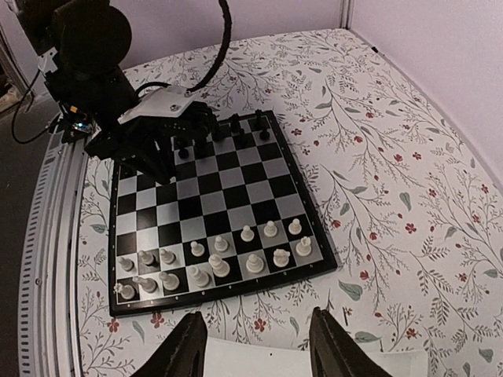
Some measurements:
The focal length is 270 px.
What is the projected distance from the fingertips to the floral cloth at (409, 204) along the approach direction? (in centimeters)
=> around 24 cm
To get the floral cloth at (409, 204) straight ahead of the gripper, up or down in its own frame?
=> down
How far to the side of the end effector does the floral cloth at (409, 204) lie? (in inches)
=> right by 9 in
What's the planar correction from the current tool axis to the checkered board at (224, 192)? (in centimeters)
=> left by 4 cm, down by 7 cm
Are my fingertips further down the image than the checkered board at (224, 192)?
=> yes
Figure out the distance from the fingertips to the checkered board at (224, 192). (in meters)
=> around 0.27 m
